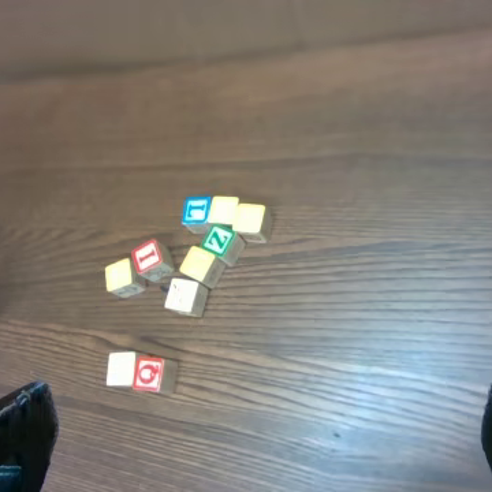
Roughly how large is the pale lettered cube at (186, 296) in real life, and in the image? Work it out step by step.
Physical span ≈ 3.9 cm
Edges: (168, 291), (206, 302)
Span in pixels = √((206 - 168)² + (302 - 291)²) = 40 px
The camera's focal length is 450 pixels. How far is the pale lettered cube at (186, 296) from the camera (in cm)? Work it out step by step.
Distance = focal length · physical span / span in pixels = 450 · 3.9 / 40 = 43.9 cm
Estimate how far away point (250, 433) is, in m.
0.40
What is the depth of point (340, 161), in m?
0.47
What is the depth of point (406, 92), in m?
0.48
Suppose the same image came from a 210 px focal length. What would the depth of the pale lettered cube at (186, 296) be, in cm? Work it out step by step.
Distance = focal length · physical span / span in pixels = 210 · 3.9 / 40 = 20.5 cm
